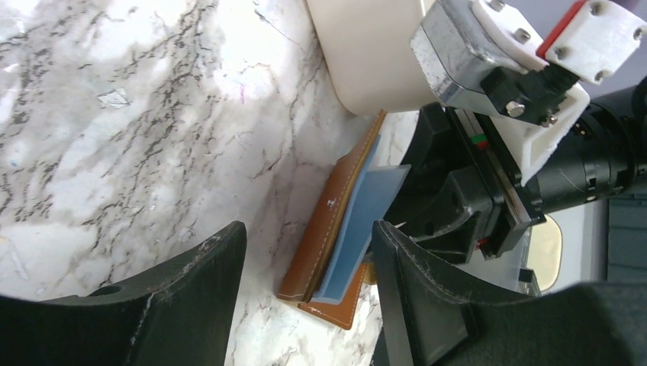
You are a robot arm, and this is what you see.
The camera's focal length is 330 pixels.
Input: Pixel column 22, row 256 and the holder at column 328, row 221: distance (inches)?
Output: 5.3in
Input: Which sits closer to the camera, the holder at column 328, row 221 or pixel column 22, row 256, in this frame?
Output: Pixel column 22, row 256
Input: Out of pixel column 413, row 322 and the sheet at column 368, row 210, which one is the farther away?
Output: The sheet at column 368, row 210
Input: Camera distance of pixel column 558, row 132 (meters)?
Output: 0.132m
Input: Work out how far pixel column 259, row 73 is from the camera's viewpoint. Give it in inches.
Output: 7.7in
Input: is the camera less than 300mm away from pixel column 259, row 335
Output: Yes
